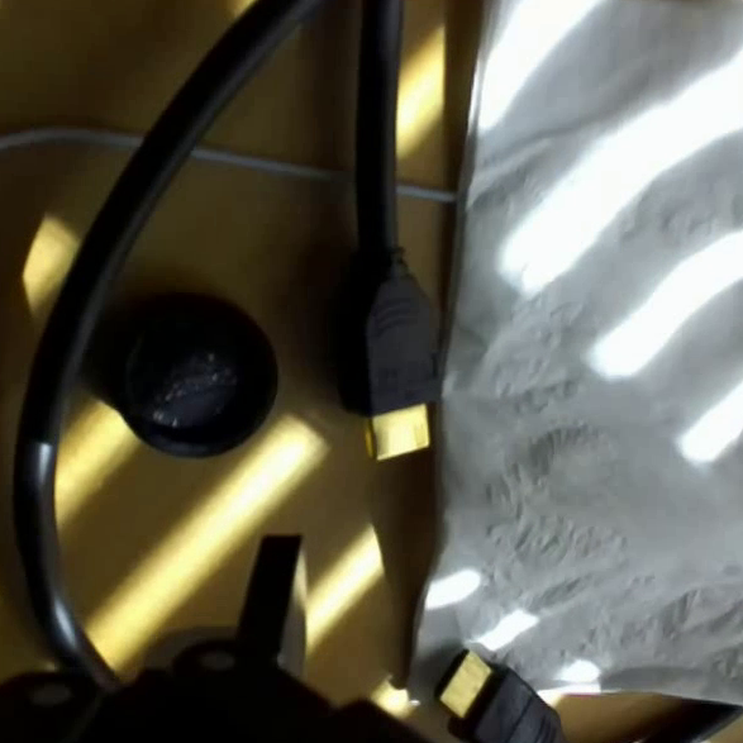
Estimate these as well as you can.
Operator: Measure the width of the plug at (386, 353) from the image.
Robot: 2cm.
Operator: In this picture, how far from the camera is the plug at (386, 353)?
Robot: 18cm.
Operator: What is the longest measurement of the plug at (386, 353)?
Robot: 4cm.
